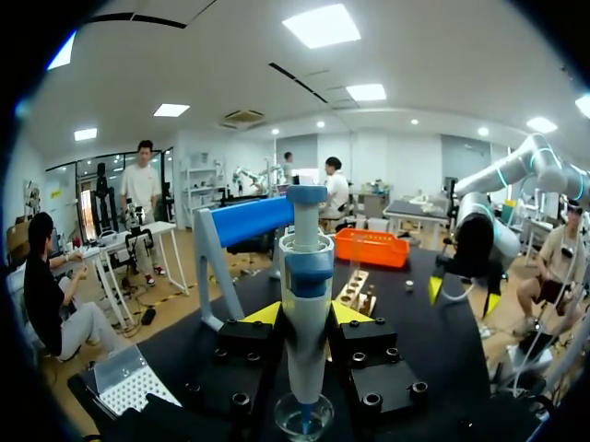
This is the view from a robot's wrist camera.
**Please tell me the depth of pixel [362, 138] as seen from the camera. Reply in plain English.**
The z-distance from the camera to pixel [362, 138] is 4.9m.

**Please tell me the depth of pixel [402, 241] as seen from the camera. Reply in plain English.**
The z-distance from the camera to pixel [402, 241] is 0.7m.

**Please tell me the depth of pixel [208, 172] as seen from the camera. Reply in plain English.**
The z-distance from the camera to pixel [208, 172] is 4.6m.

**Please tell me the depth of pixel [167, 282] as seen from the camera. Reply in plain English.**
The z-distance from the camera to pixel [167, 282] is 1.9m.

